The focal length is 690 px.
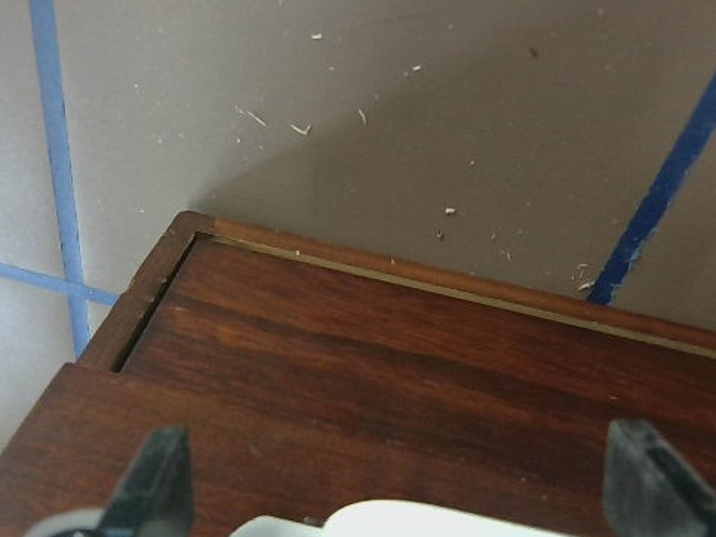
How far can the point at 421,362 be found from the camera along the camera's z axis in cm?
25.9

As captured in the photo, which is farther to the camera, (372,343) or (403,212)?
(403,212)

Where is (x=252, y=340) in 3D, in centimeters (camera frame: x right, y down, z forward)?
(-3.9, 2.6, 25.4)

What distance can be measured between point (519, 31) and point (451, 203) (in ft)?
0.24

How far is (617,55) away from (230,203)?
161 millimetres

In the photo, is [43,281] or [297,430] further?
[43,281]

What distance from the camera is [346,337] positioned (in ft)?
0.86

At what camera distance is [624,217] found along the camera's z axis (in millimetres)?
265

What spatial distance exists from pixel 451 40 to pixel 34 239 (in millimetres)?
222

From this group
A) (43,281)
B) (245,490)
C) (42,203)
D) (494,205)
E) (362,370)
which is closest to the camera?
(245,490)

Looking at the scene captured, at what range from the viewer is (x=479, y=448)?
233 mm

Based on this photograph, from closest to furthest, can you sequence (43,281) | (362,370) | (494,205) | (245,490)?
1. (245,490)
2. (362,370)
3. (494,205)
4. (43,281)

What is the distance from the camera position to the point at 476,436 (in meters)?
0.24

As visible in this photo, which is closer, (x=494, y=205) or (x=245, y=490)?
(x=245, y=490)

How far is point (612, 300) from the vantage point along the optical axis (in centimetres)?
29.2

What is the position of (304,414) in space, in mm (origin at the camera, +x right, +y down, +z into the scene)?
(-18, 49, 232)

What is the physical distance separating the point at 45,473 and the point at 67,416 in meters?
0.02

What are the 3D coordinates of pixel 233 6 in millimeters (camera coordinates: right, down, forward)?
(-43, -91, 240)

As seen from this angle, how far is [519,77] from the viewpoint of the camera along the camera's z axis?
237 mm

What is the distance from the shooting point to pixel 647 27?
0.22 metres

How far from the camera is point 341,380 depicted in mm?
246

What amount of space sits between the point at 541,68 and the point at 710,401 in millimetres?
142

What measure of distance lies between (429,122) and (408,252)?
6.3cm
